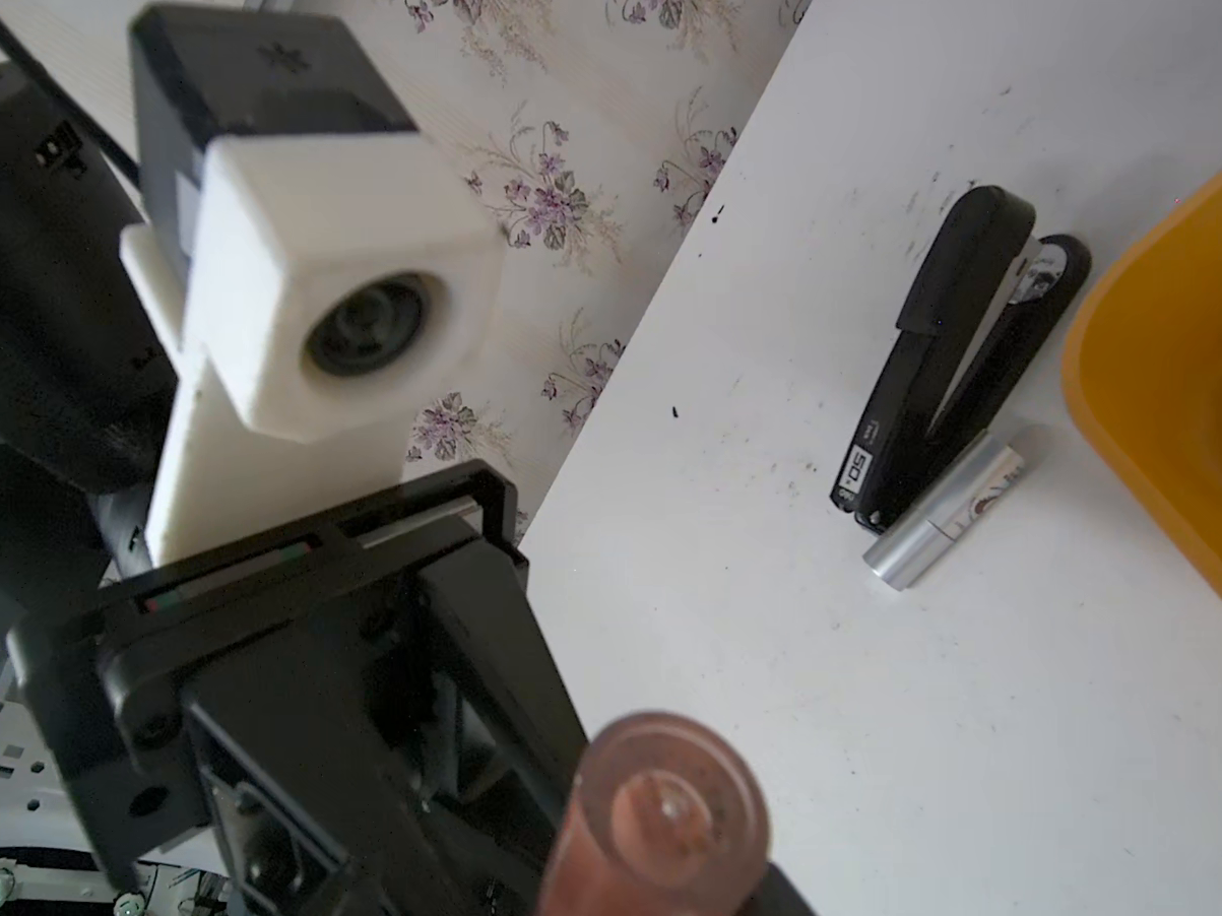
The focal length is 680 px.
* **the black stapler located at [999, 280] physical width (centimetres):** 5.8
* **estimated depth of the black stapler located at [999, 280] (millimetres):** 303
